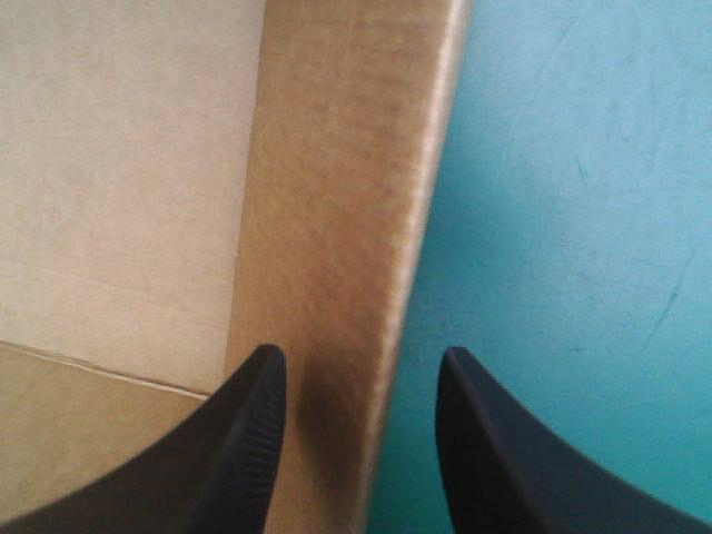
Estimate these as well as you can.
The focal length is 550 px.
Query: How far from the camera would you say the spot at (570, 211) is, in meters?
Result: Approximately 0.187m.
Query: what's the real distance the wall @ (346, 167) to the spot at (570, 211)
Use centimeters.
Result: Approximately 10.2cm.
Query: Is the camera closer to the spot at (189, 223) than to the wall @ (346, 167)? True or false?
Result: False.
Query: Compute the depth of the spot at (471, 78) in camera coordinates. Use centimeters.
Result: Approximately 18.3cm.
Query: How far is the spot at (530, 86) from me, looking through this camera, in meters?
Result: Approximately 0.180m.
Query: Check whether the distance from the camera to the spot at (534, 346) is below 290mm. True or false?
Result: True.
